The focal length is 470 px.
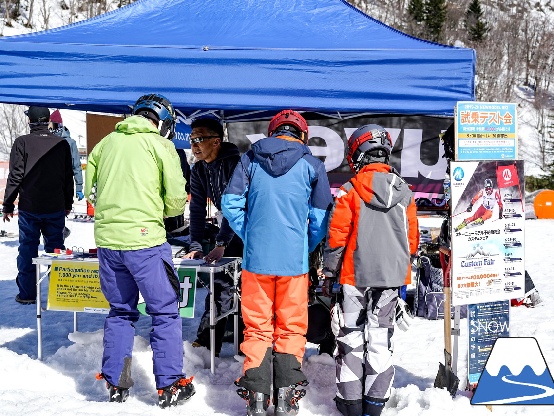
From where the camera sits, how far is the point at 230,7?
169 inches

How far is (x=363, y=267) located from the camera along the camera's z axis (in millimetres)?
2782

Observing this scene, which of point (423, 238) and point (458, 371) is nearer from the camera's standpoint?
point (458, 371)

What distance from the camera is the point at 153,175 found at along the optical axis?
2884mm

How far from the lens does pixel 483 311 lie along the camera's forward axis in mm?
3093

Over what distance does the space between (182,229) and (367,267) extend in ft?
12.0

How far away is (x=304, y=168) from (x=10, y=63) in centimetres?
232

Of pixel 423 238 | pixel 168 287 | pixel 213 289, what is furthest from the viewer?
pixel 423 238

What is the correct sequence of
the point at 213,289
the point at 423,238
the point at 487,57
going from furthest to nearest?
the point at 487,57 > the point at 423,238 > the point at 213,289

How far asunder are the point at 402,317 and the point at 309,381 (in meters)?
0.84

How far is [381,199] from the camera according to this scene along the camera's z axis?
2759mm

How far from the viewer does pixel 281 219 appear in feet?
9.44

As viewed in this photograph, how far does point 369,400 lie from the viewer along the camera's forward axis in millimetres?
2796

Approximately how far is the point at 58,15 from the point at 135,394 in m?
48.4

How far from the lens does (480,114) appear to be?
298 centimetres

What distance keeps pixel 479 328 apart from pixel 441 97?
160 centimetres

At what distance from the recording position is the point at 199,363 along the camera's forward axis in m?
3.65

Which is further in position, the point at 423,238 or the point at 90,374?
the point at 423,238

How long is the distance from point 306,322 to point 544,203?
1523 cm

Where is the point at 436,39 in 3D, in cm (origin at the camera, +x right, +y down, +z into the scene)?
(1434, -1518, 4242)

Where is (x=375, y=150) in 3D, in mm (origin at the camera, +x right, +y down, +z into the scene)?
(615, -357, 2939)

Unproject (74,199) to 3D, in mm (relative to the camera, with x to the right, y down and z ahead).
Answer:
(-7110, -309, 16228)

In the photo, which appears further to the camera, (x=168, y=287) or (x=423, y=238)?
(x=423, y=238)
